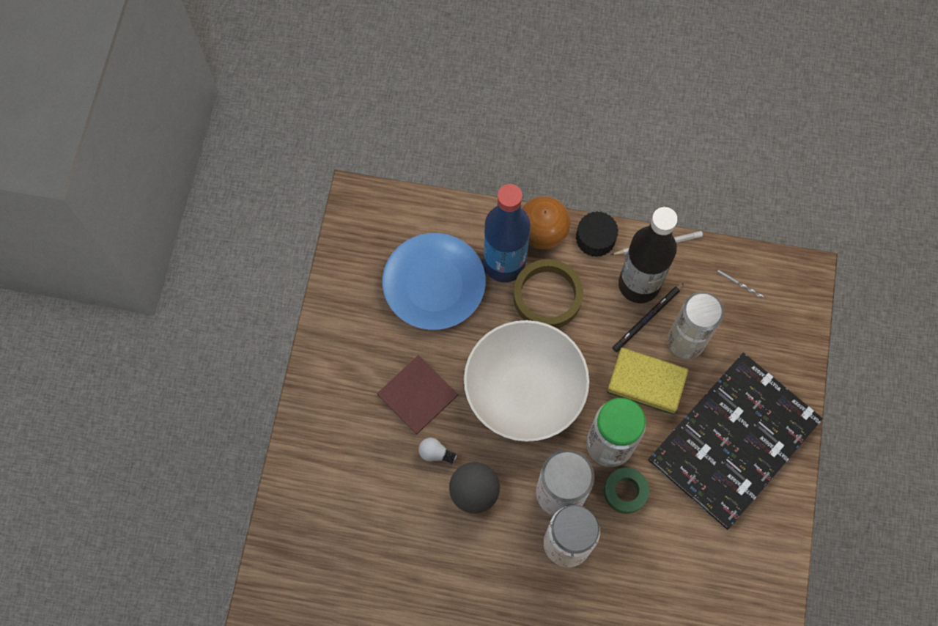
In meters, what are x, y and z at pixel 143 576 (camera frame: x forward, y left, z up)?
(2.384, 0.654, -0.530)

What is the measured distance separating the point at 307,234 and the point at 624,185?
2.352ft

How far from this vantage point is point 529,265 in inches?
65.23

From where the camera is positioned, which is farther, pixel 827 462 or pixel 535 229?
pixel 827 462

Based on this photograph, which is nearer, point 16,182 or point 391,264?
point 391,264

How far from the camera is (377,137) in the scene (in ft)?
8.858

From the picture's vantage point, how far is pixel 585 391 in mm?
1567

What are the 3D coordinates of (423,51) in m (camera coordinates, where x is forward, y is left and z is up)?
(2.772, 0.107, 0.611)

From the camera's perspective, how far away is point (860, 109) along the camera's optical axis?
2722 mm

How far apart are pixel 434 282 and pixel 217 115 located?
4.078 ft

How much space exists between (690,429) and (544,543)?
0.253m

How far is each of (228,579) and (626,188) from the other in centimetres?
119.9

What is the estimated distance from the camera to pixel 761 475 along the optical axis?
1.572 m

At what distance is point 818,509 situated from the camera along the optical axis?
95.54 inches

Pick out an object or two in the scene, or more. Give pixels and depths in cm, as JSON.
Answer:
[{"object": "ball", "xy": [474, 487], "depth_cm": 151.4}, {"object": "plate", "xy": [434, 281], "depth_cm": 167.1}]

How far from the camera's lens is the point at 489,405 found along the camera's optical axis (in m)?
1.603

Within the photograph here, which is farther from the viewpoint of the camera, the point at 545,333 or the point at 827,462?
the point at 827,462

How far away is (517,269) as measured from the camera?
5.376 feet
